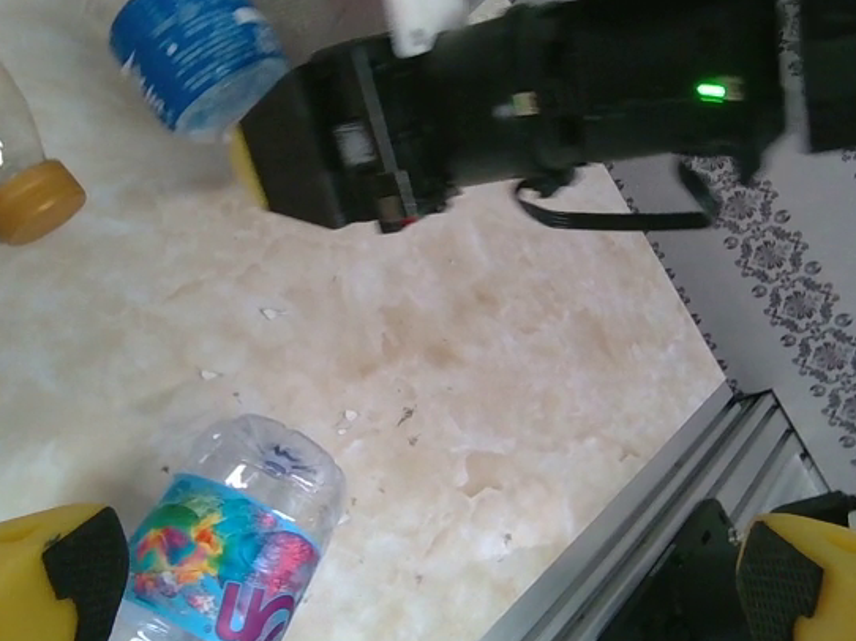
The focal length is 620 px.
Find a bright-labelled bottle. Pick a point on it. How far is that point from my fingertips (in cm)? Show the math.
Where the fingertips would meet: at (432, 539), depth ≈ 9.4 cm
Bright-labelled bottle: at (225, 553), depth ≈ 21.7 cm
Forward = object depth − fingertip depth = 21.7 − 9.4 = 12.3 cm
Right of the fingertips ≈ -7.2 cm
Down from the fingertips ≈ 5.0 cm
Distance = √(forward² + right² + down²) = √(12.3² + (-7.2)² + 5.0²) = 15.1 cm
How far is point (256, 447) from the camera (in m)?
0.24
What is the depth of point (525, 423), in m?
0.43
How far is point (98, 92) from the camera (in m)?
0.34
